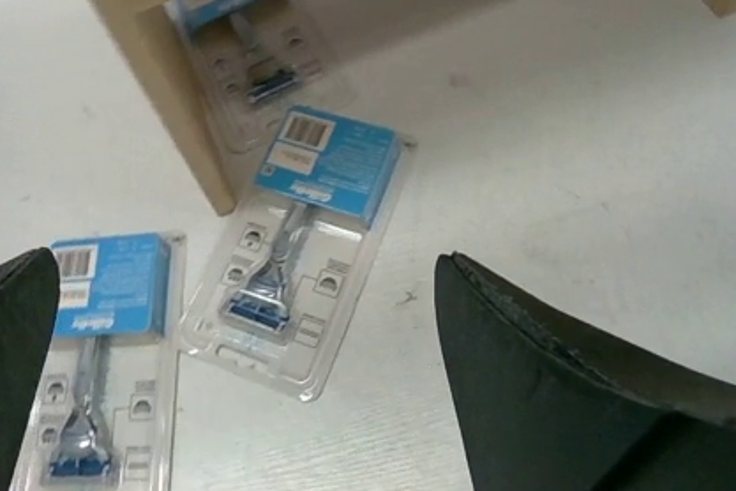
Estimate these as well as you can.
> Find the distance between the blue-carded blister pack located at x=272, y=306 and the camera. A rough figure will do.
44 centimeters
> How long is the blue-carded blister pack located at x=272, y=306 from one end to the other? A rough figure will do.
19 centimeters
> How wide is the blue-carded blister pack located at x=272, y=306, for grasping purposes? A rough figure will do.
10 centimeters
